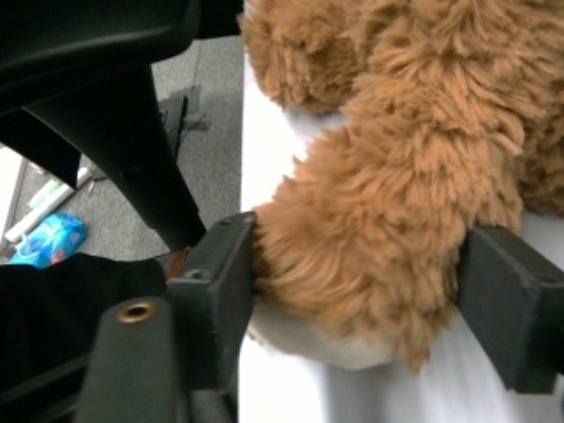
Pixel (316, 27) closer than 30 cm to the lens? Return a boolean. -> True
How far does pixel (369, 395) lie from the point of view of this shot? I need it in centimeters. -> 12
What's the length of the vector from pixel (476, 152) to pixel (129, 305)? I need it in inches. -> 3
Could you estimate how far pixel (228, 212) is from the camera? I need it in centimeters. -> 107
